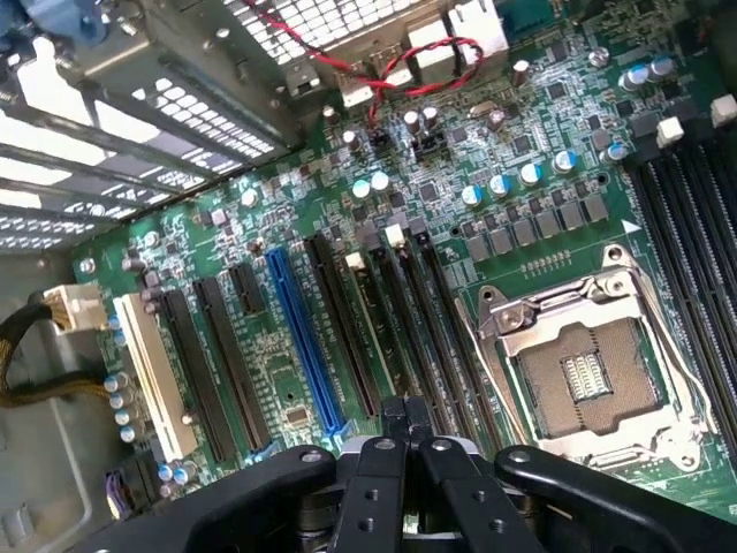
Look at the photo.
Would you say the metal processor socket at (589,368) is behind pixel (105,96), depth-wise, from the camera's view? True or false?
True.
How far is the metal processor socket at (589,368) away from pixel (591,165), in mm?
About 88 millimetres.
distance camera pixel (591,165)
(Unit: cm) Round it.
About 20 centimetres.
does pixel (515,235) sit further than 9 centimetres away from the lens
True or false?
True.
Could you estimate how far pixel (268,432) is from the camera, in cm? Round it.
About 23 centimetres.
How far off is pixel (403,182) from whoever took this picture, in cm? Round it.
About 21 centimetres.
